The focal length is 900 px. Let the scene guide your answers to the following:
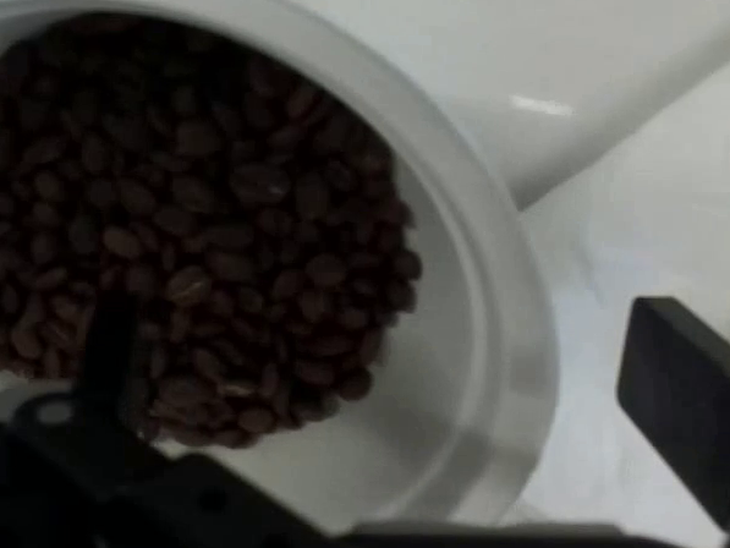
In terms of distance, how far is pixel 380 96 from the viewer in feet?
0.43

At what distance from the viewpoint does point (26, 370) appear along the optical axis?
20.6 cm

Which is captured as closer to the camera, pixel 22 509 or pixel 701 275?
pixel 22 509

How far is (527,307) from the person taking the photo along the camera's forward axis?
0.15 metres

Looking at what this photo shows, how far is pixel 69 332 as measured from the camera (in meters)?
0.20

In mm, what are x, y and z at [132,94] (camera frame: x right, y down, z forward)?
(-46, -36, 173)

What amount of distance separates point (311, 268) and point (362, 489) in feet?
0.17

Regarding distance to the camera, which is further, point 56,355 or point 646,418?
point 56,355

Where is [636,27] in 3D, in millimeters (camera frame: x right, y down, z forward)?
(49, -45, 173)

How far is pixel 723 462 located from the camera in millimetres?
142

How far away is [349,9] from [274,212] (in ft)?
0.14

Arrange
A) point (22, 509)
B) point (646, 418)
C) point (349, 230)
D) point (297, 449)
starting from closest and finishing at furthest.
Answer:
1. point (22, 509)
2. point (646, 418)
3. point (349, 230)
4. point (297, 449)

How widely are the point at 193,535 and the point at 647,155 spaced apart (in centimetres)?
12.5

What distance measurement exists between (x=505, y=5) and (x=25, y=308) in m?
0.12

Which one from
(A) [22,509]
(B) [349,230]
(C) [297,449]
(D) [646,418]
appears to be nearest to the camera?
(A) [22,509]

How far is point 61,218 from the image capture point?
0.611 feet

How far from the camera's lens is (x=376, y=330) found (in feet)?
0.64

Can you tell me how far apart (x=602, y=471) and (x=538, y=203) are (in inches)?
2.56

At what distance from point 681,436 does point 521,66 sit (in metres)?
0.07

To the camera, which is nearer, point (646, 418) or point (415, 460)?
point (646, 418)

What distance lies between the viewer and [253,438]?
207mm

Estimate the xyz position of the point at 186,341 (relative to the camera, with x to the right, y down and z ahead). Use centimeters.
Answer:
(-4.0, 1.5, 19.7)

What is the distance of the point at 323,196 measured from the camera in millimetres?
178
